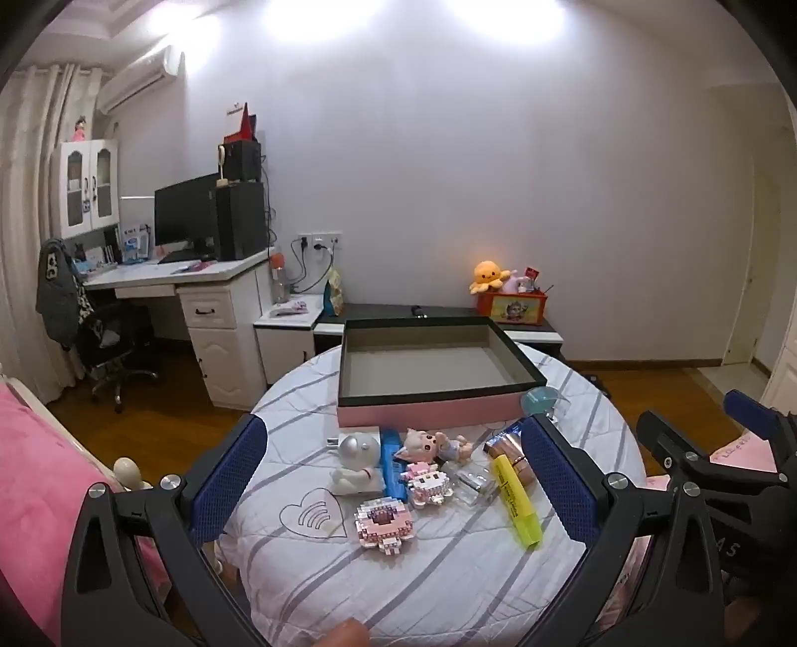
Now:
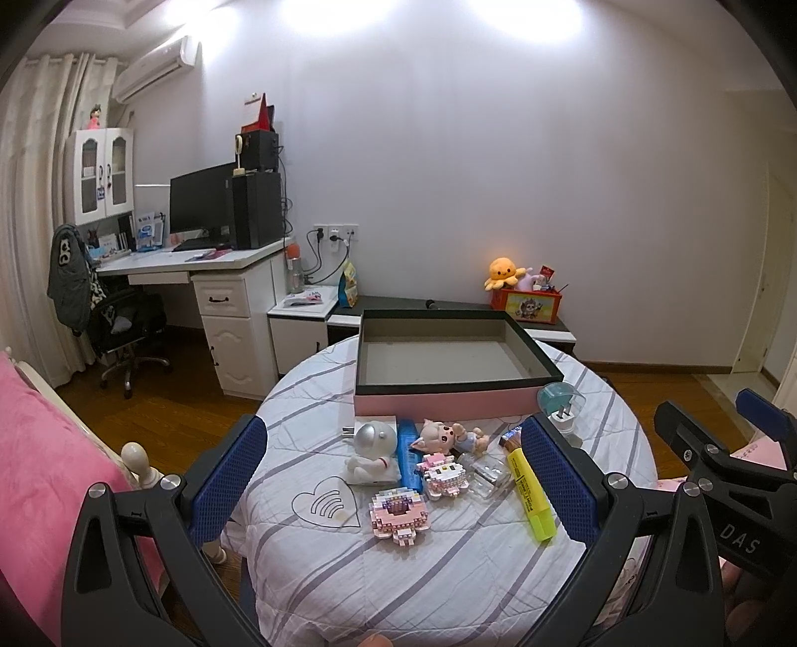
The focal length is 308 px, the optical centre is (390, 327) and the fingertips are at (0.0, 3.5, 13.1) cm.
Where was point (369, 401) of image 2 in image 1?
[353, 413]
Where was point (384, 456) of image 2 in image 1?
[368, 467]
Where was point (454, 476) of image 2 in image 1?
[437, 485]
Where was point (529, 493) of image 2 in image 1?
[514, 499]
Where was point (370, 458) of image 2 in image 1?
[354, 469]
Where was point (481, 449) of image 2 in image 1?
[465, 456]
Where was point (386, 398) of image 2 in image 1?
[369, 409]
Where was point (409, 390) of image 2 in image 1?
[392, 400]
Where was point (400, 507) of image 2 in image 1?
[385, 517]
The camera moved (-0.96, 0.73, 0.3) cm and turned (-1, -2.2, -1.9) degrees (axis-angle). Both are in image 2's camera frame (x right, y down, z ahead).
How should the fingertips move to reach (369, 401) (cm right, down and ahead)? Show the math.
Match in image 1: (353, 413)
Lens distortion: small
Corrected for the turn = (353, 413) rotated by (1, 2.2, 1.9) degrees = (362, 406)
Parallax in x = 362 - 369 = -7 px, too small to triangulate
Depth ≈ 36.4 cm
Right of the camera ≈ -2.5 cm
Down from the camera ≈ 9.0 cm
Offset = (right, down, depth) - fingertips = (-2.5, 9.0, 36.4) - (0.0, 3.5, 13.1) = (-2.5, 5.5, 23.3) cm
Between the fingers? no
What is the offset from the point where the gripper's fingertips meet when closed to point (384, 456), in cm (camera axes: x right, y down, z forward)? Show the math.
Match in image 1: (368, 467)
Lens distortion: small
Corrected for the turn = (368, 467) rotated by (1, 2.2, 1.9) degrees = (375, 460)
Parallax in x = 375 - 384 = -9 px, too small to triangulate
Depth ≈ 28.7 cm
Right of the camera ≈ -0.6 cm
Down from the camera ≈ 12.9 cm
Offset = (right, down, depth) - fingertips = (-0.6, 12.9, 28.7) - (0.0, 3.5, 13.1) = (-0.6, 9.4, 15.6) cm
Between the fingers? no
